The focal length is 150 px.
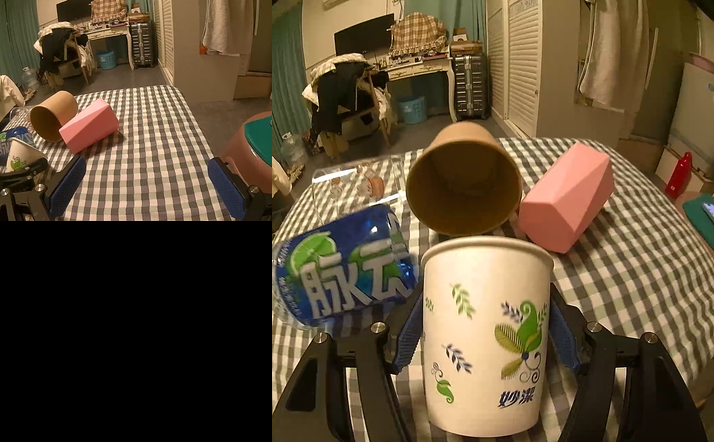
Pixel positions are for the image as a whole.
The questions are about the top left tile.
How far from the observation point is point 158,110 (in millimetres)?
304

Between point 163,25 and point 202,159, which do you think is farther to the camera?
point 163,25

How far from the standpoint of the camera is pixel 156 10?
1.761 meters

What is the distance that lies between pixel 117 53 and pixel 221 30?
6.129ft

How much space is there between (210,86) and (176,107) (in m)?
0.989

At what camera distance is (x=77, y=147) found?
21.6 cm

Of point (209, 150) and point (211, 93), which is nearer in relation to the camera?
point (209, 150)

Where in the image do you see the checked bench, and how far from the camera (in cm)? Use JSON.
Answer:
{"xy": [147, 145], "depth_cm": 22.7}

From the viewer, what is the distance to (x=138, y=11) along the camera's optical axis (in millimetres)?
1973

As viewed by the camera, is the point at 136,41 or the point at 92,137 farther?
the point at 136,41

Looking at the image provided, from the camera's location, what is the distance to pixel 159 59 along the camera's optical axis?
79.28 inches

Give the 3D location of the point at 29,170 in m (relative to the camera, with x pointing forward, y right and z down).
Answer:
(0.141, -0.140, 0.075)

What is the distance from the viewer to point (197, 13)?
79.6 cm

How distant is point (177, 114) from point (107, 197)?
0.651 feet

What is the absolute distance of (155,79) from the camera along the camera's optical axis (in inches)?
70.34

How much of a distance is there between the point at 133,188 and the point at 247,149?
0.262 meters

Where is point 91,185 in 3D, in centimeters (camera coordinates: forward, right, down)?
(17.6, -6.4, 10.3)

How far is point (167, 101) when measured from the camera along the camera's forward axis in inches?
12.96
